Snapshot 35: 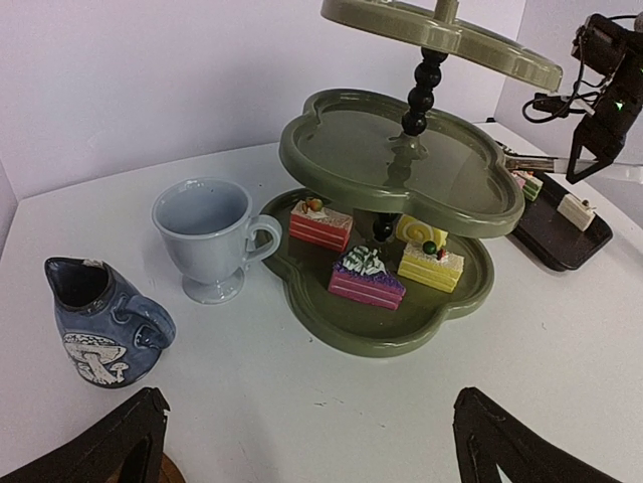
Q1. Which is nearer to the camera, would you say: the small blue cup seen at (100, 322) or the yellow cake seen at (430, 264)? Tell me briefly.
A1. Going with the small blue cup.

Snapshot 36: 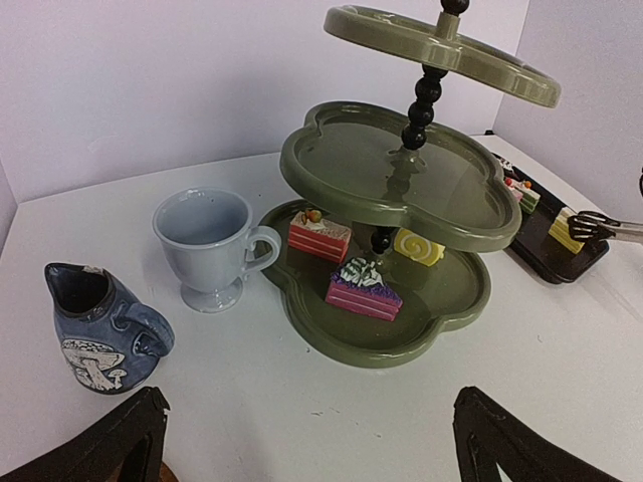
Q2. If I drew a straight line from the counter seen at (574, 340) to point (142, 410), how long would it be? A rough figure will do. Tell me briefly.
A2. Approximately 45 cm.

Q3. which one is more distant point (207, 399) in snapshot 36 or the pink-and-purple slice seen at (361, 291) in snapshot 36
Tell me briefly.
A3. The pink-and-purple slice seen at (361, 291) in snapshot 36 is the more distant one.

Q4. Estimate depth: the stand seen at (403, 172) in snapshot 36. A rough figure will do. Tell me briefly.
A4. Roughly 28 cm from the viewpoint.

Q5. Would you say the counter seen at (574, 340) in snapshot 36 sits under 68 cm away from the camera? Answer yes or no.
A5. yes

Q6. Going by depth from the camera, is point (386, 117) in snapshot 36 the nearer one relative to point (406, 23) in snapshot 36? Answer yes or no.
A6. no

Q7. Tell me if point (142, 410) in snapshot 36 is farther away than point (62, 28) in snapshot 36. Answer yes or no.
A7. no

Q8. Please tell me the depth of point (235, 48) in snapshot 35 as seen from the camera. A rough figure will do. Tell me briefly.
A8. The depth is 46 cm.

